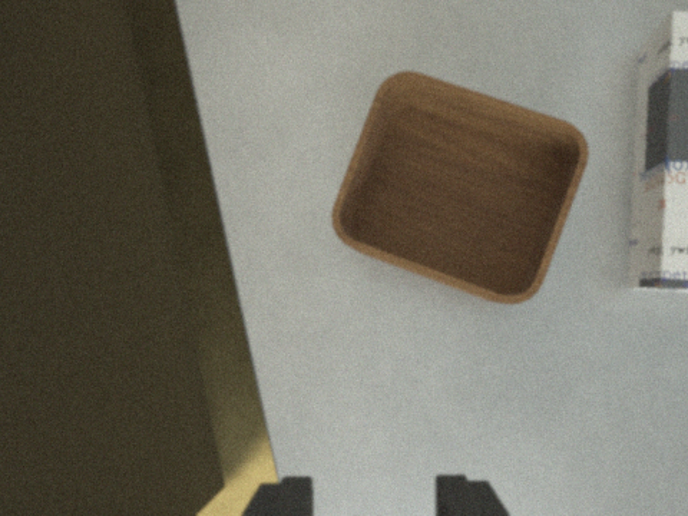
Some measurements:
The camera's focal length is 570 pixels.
Prompt: how far is it the spot at pixel <427, 105> to the bin at pixel <460, 187>
Response: 5.7 cm.

Prompt: whats closer to the camera the spot at pixel <65, 222> or the bin at pixel <460, 187>
Response: The bin at pixel <460, 187>.

Prompt: Is it the case that the spot at pixel <161, 19> is closer to the camera than the spot at pixel <265, 242>? Yes or no?
Response: No.

